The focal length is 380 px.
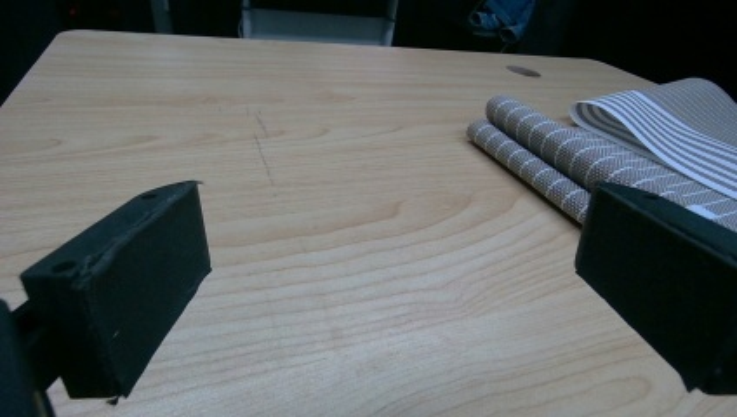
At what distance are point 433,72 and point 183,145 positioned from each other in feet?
1.05

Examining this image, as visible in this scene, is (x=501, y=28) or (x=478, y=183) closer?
(x=478, y=183)

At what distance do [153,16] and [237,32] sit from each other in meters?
0.35

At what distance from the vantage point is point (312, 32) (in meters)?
1.95

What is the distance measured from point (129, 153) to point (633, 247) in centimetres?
24.8

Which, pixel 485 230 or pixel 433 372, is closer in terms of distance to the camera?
pixel 433 372

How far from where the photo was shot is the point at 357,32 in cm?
203.6

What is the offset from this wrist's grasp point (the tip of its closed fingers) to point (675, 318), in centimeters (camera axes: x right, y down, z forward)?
(5.1, 2.5, -4.0)

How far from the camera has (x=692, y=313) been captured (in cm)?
6.5

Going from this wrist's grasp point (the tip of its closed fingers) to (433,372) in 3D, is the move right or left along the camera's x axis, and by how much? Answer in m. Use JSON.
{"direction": "right", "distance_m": 0.020}

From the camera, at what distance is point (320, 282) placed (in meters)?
0.17

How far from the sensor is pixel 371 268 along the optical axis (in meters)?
0.18

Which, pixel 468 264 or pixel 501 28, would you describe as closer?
pixel 468 264

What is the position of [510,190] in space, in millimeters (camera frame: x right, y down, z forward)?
(98, -13, 262)

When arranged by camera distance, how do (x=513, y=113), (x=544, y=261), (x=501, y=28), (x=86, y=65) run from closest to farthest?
1. (x=544, y=261)
2. (x=513, y=113)
3. (x=86, y=65)
4. (x=501, y=28)

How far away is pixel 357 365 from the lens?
0.14m

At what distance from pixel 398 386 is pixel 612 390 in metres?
0.09

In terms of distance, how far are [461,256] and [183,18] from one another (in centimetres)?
199.3

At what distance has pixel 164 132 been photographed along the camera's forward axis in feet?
0.81

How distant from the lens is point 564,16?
1.37m

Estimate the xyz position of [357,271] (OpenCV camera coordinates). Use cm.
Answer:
(-0.5, 3.0, 17.7)

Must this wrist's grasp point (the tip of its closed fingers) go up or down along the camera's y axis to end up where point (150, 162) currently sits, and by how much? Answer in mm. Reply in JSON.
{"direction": "up", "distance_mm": 22}

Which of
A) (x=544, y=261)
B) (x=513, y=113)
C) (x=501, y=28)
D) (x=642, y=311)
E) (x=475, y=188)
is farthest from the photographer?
(x=501, y=28)

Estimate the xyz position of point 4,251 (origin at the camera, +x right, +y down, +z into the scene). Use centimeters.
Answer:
(-15.0, 1.7, 15.4)

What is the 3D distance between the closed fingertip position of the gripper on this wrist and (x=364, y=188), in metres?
0.13

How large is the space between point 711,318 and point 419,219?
15.8cm

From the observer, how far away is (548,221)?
0.24 metres
